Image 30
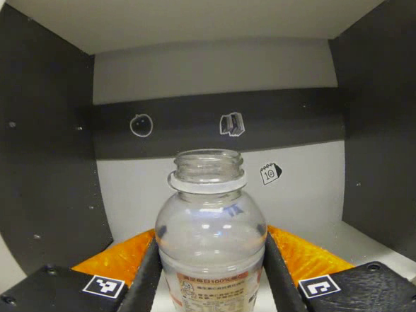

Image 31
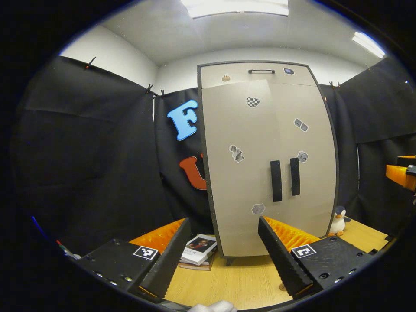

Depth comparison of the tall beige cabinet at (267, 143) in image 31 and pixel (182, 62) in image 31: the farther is pixel (182, 62) in image 31.
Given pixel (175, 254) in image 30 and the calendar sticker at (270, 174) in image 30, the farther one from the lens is the calendar sticker at (270, 174) in image 30.
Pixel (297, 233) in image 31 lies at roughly 85 mm from the camera.
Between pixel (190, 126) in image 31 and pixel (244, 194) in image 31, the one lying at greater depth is pixel (190, 126) in image 31.
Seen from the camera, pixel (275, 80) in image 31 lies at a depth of 419 mm.
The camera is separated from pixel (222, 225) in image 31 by 457 mm.
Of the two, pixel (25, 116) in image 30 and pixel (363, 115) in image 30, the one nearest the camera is pixel (25, 116) in image 30.
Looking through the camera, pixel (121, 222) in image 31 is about 646 mm away.
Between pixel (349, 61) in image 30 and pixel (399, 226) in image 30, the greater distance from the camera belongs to pixel (349, 61) in image 30.
